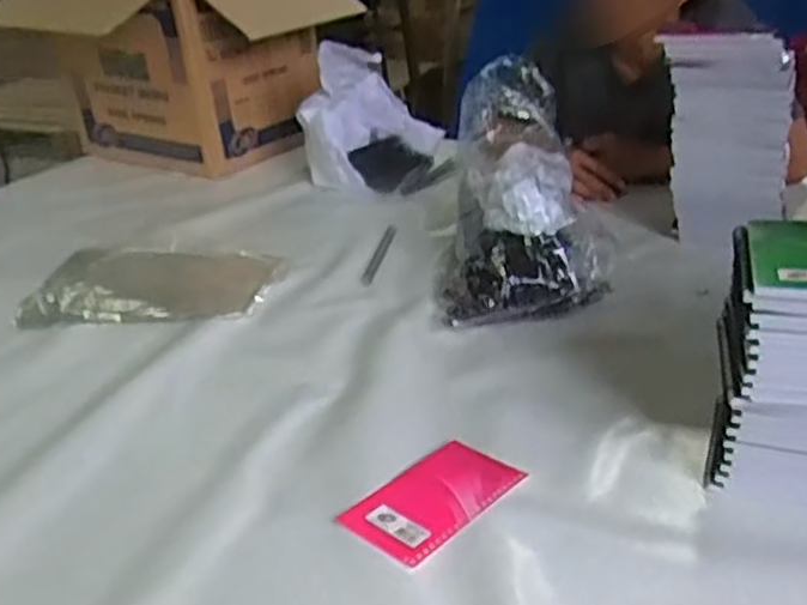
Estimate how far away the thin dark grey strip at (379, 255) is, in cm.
103.7
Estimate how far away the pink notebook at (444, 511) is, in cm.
62.9
